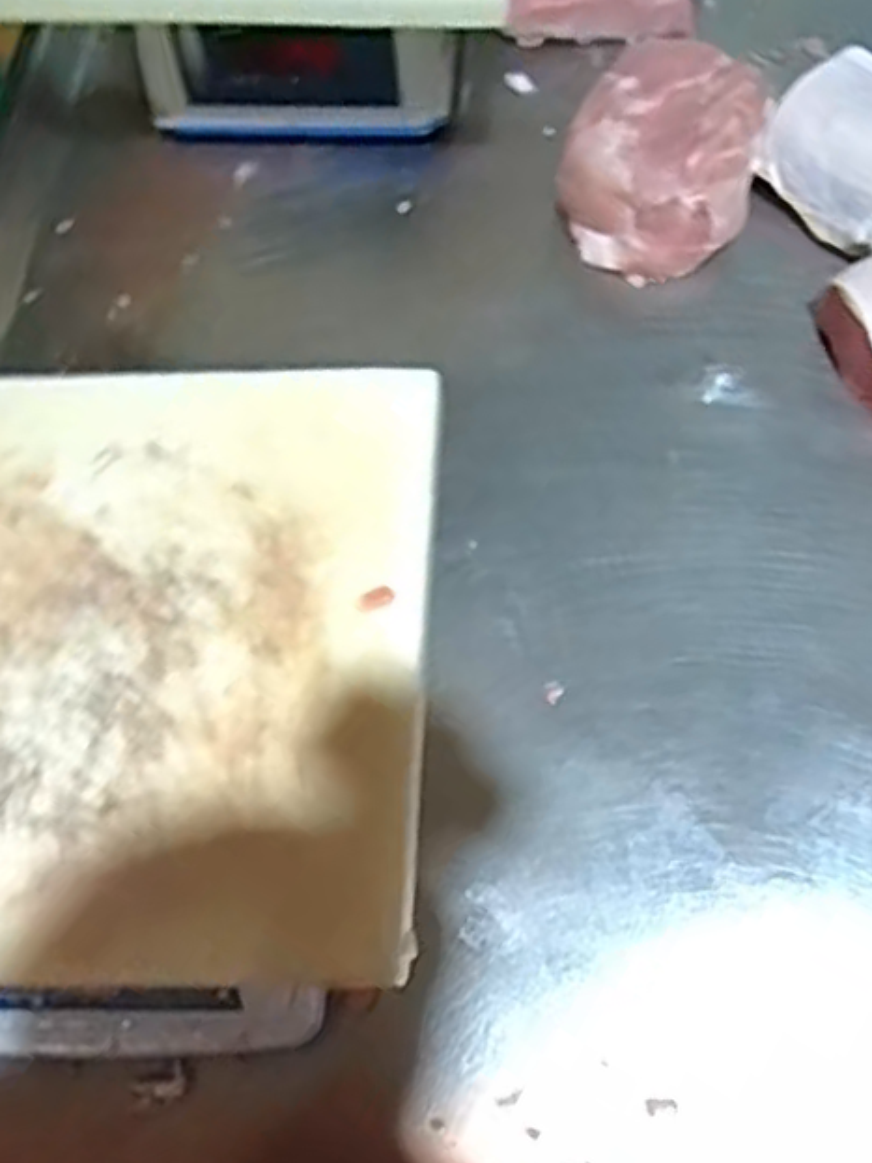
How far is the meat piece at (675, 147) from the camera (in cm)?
82.0
